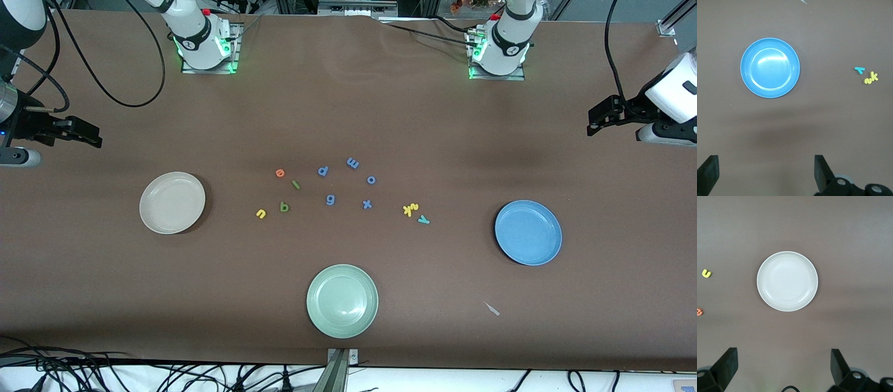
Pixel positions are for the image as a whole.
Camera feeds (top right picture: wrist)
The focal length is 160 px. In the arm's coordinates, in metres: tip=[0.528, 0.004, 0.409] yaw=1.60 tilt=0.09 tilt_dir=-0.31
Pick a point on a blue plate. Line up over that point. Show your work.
Blue plate: at (770, 68)
Going straight down, the gripper lands at: (778, 95)
Error right in the image: about -0.025 m
Error up in the image: about 0.094 m
Image right, in the arm's axes = (cos(yaw), sin(yaw)) = (cos(1.60), sin(1.60)) = (-0.029, 1.000)
Image up, in the arm's axes = (-sin(yaw), cos(yaw)) = (-1.000, -0.029)
Move = error right * image right + error up * image up = -0.025 * (-0.029, 1.000) + 0.094 * (-1.000, -0.029) = (-0.093, -0.028) m
Goal = tip + move = (0.528, 0.004) + (-0.093, -0.028) = (0.435, -0.024) m
Distance to move = sqrt((-0.093)^2 + (-0.028)^2) = 0.097 m
Lined up before moving (within 0.02 m)? 0.097 >= 0.02, so no
